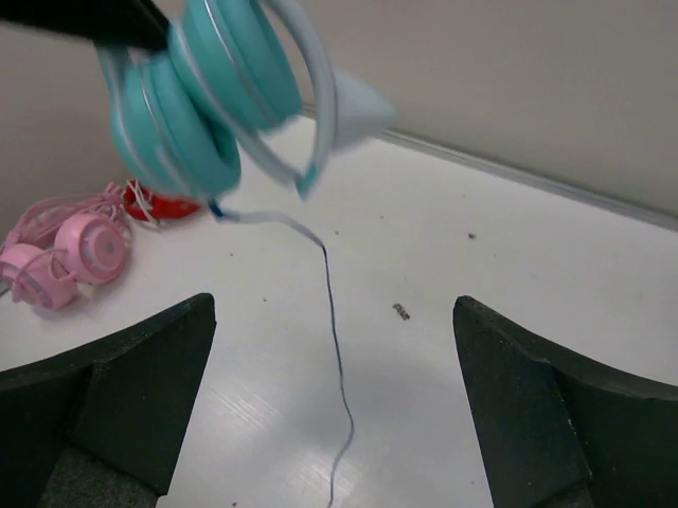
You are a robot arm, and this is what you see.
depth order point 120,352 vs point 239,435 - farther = point 239,435
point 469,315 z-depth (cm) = 13
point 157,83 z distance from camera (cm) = 22
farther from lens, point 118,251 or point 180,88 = point 118,251
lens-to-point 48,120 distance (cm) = 68
